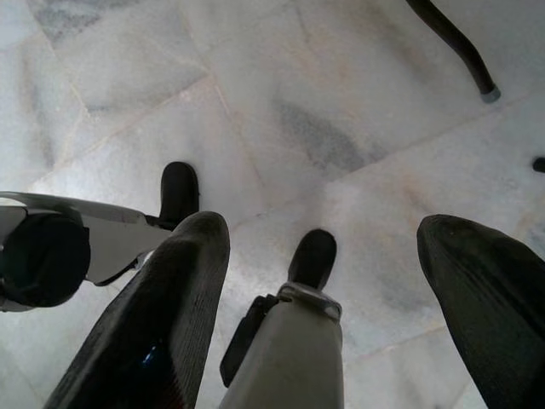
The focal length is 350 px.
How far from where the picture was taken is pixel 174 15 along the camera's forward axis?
2.079ft

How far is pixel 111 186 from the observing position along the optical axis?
2.207 feet

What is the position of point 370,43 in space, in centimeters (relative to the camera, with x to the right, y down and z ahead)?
(16.8, -27.0, 59.2)

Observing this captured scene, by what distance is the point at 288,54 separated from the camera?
61.4 cm

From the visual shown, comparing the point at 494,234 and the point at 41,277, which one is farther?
the point at 41,277

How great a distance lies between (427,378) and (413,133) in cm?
44.3

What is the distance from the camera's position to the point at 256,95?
62.5 centimetres

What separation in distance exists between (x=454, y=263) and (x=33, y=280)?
0.320 meters

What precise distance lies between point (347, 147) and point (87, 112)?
1.654ft

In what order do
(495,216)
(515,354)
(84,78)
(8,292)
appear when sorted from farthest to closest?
(84,78), (495,216), (8,292), (515,354)

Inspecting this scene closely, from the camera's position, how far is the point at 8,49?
0.684 meters

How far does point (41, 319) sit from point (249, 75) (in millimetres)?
655

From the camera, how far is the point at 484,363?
7.3 cm

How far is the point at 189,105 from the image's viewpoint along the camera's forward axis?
0.640 meters

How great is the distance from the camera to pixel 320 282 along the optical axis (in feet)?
1.977

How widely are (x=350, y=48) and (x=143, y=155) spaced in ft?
1.402

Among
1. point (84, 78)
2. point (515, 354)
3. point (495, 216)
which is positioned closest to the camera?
point (515, 354)

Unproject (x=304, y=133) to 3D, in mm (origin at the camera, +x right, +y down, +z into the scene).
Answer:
(57, -121, 620)

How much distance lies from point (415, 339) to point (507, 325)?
2.092ft

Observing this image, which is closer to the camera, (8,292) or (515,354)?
(515,354)

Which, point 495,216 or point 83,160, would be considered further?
point 83,160

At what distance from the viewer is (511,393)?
6.5 cm

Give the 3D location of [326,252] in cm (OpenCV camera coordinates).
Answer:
(9.7, 9.4, 61.8)
